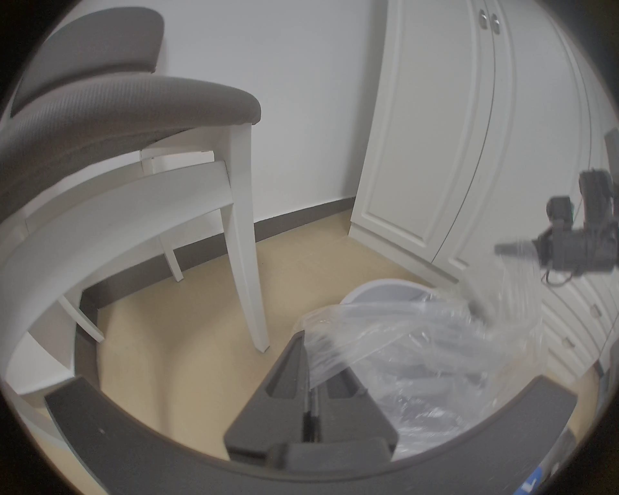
Check which of pixel x=393, y=211 and pixel x=218, y=188 is farther from the camera.
Of pixel x=393, y=211 and pixel x=218, y=188, the camera is farther from pixel x=393, y=211.
When you look at this picture and think about how far things are from the camera, which would you say is nearer, pixel x=352, y=277 or pixel x=190, y=138?
Of pixel x=352, y=277 and pixel x=190, y=138, the shallower in depth is pixel x=190, y=138.
How far is pixel x=279, y=230 from where the picture was taken?
From the viewpoint of this photo, pixel x=279, y=230 is 30.2 inches away.
Which has the lower depth value, pixel x=232, y=213 or pixel x=397, y=198?
From the camera's viewpoint, the closer of pixel x=232, y=213 and pixel x=397, y=198 is pixel x=232, y=213.
